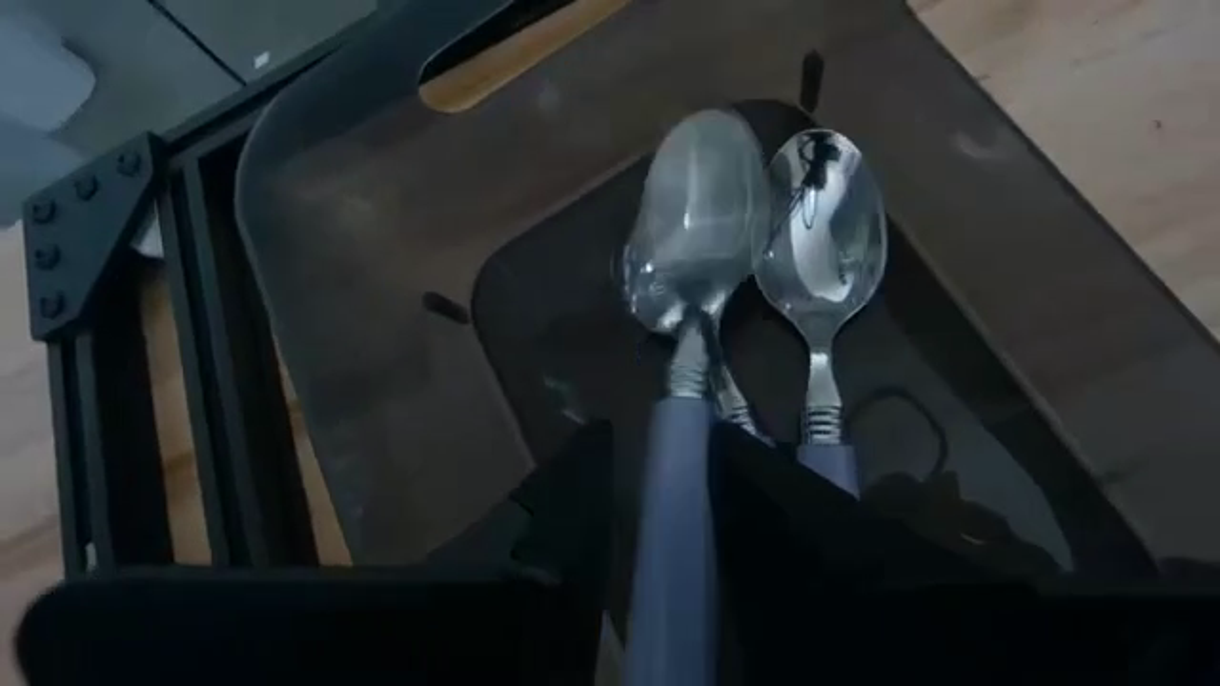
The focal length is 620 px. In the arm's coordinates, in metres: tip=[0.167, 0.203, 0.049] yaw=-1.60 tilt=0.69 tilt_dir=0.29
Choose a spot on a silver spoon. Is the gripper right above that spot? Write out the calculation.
Silver spoon: at (820, 267)
Going straight down, the gripper lands at: (709, 484)
Offset right in the image ≈ 0.032 m
Offset up in the image ≈ 0.048 m
Image right, in the arm's axes = (cos(yaw), sin(yaw)) = (cos(-1.60), sin(-1.60)) = (-0.029, -1.000)
Image up, in the arm's axes = (-sin(yaw), cos(yaw)) = (1.000, -0.029)
Move = offset right × image right + offset up × image up = 0.032 × (-0.029, -1.000) + 0.048 × (1.000, -0.029) = (0.047, -0.033) m
Target = tip + move = (0.167, 0.203) + (0.047, -0.033) = (0.214, 0.170) m
Distance to move = √(0.047² + (-0.033)²) = 0.057 m
Lined up (within 0.02 m)? 0.057 ≥ 0.02, so no
